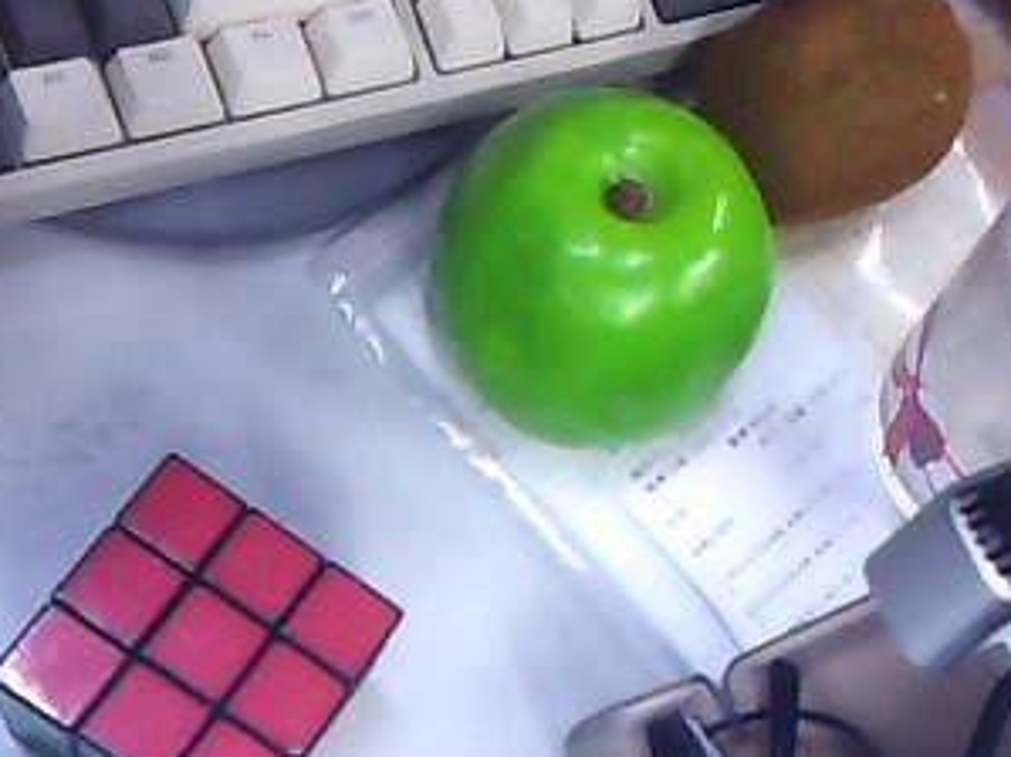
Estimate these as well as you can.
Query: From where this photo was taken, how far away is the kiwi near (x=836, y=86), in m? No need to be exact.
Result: 0.37 m
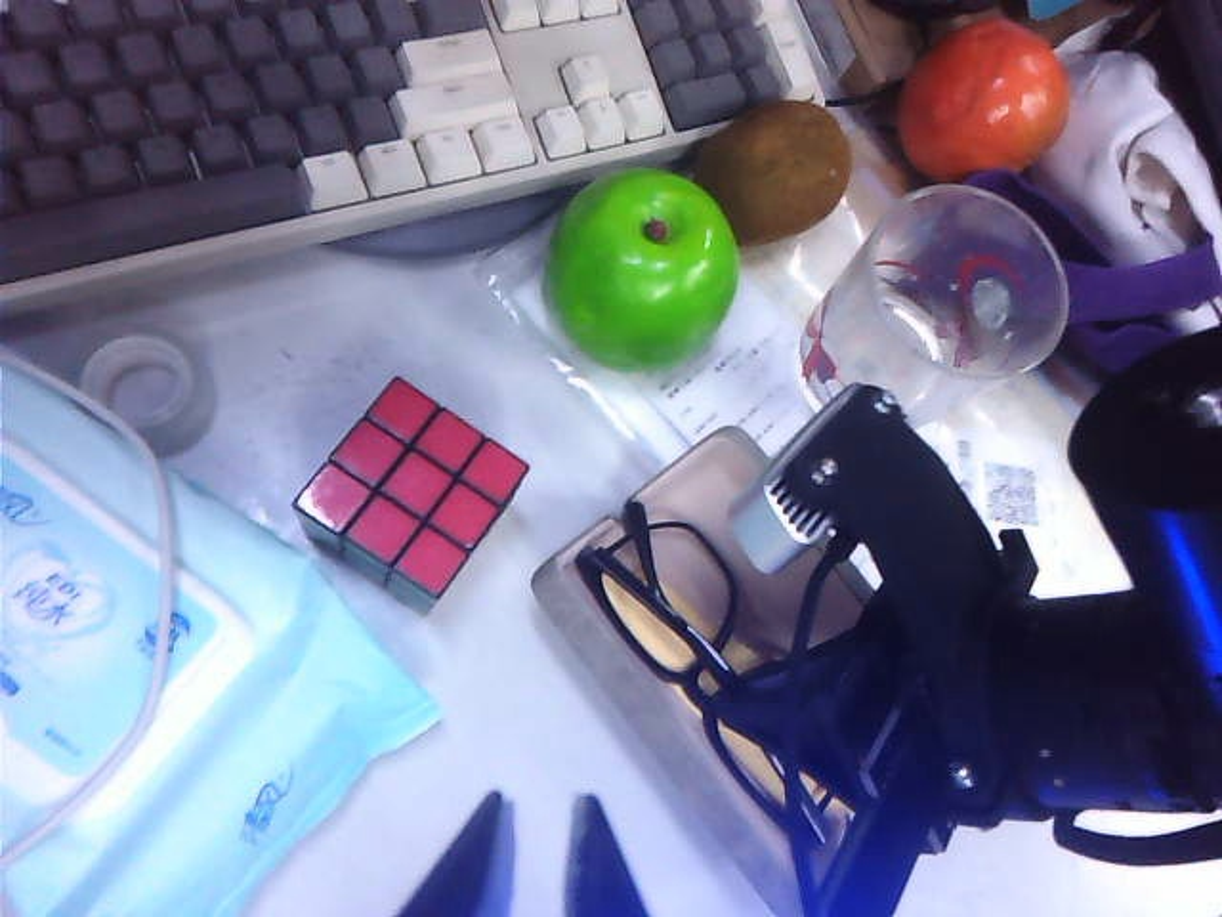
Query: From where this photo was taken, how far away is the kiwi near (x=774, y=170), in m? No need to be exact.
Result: 0.37 m
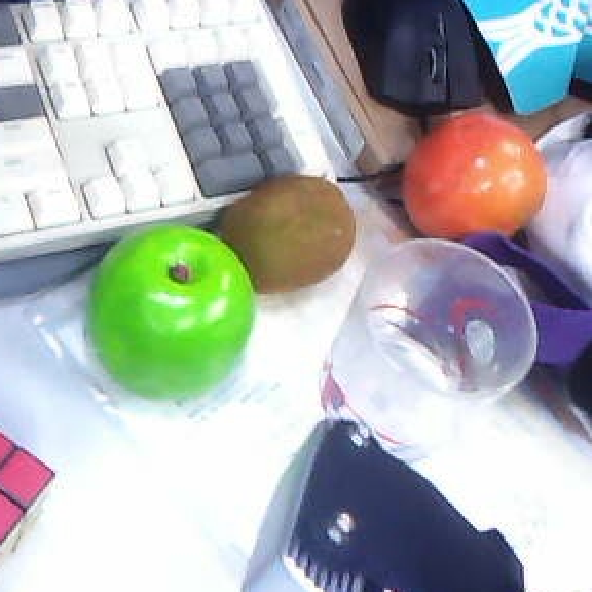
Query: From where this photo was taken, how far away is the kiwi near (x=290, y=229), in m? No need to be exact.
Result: 0.46 m
